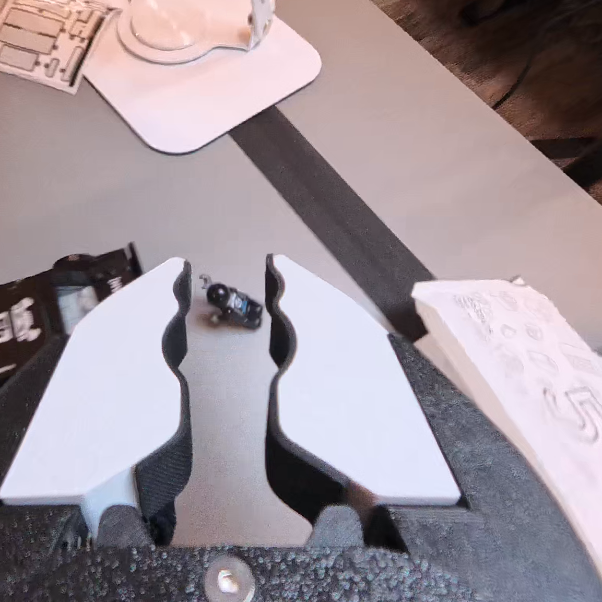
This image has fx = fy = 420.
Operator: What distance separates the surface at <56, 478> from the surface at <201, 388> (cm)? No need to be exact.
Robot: ~18 cm
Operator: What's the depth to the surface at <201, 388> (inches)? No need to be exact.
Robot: 9 in from the camera.
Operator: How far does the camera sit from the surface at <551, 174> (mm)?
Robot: About 351 mm.
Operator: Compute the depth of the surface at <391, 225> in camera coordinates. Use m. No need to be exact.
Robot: Roughly 0.31 m from the viewpoint.
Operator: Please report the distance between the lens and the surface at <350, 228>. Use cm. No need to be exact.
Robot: It's about 30 cm away.
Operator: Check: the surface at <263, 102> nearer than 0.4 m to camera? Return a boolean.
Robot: True
